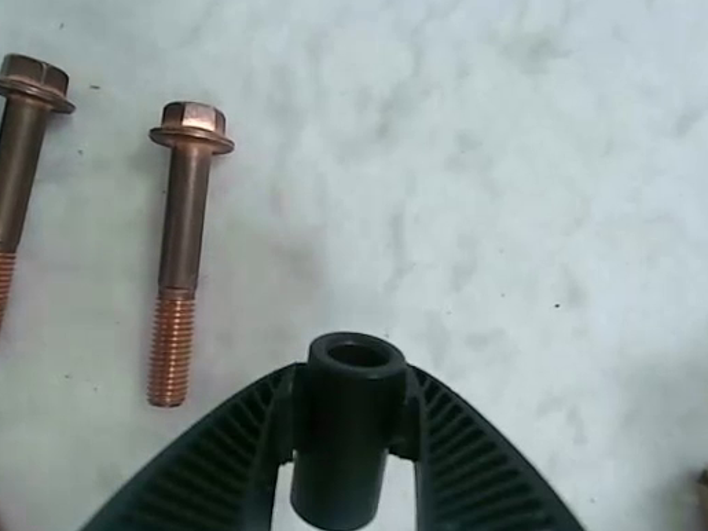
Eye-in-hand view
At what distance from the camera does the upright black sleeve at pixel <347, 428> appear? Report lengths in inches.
4.6
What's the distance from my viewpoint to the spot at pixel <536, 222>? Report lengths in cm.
16.0
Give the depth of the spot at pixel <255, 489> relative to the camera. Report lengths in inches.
3.7
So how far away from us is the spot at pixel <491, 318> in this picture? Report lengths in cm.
15.8
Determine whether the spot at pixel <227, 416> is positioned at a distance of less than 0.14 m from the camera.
yes
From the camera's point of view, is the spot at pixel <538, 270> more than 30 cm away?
no
